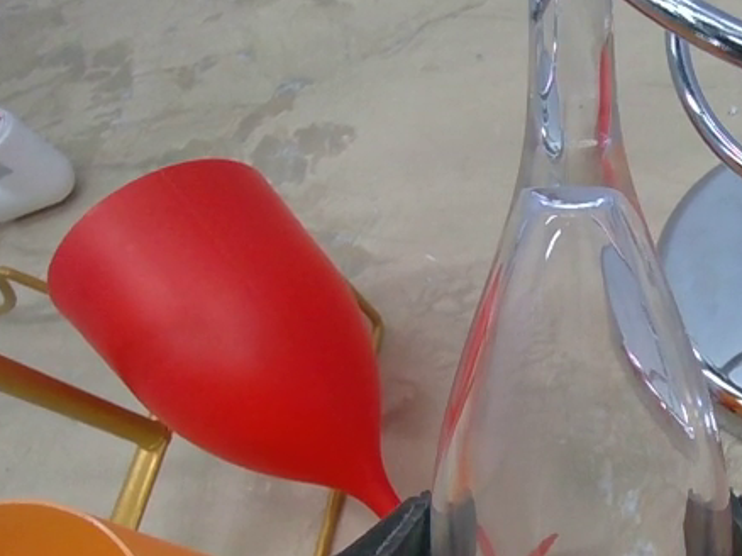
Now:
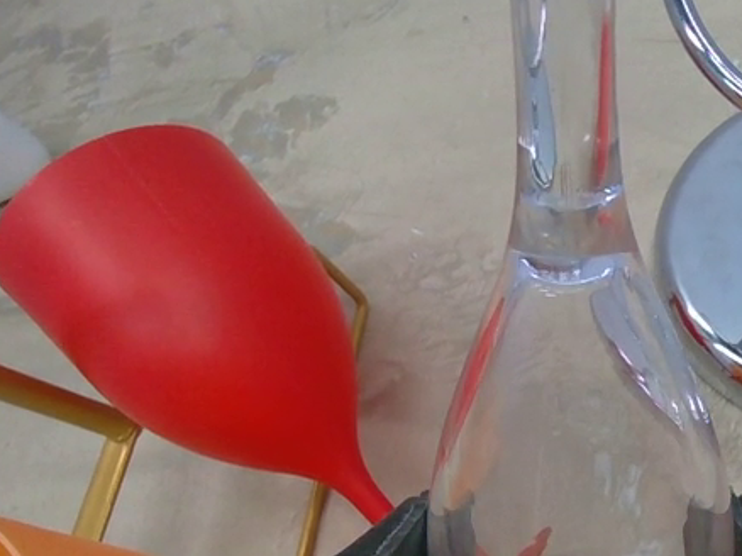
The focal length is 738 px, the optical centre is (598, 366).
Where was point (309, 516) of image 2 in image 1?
[325, 524]
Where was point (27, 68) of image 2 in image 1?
[51, 85]
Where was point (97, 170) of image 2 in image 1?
[153, 200]
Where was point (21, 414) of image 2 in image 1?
[42, 420]
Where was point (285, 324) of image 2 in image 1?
[320, 346]
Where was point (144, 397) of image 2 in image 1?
[188, 410]
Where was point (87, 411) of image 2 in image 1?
[124, 420]
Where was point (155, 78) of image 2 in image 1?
[177, 100]
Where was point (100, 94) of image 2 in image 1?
[123, 112]
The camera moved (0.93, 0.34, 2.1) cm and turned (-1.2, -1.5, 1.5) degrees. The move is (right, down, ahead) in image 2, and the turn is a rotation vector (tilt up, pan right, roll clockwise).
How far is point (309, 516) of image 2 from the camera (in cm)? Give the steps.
In image 1: (325, 524)
Lens distortion: small
With the camera's turn undone = (325, 524) rotated by (1.2, 1.5, -1.5) degrees = (352, 513)
Parallax in x = 352 − 309 = 43 px
Pixels from centre = 352 − 598 = -246 px
Depth = (focal length × move right − pixels from centre × move ahead) ÷ parallax = (738 × 0.93 − (-246) × 2.1) ÷ 43 = (686.34 − (-516.6)) ÷ 43 = 1202.94 ÷ 43 = 28.0 cm
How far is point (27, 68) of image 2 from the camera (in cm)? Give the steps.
In image 1: (51, 85)
Lens distortion: too large to triangulate
Depth by eye ≈ 44.0 cm
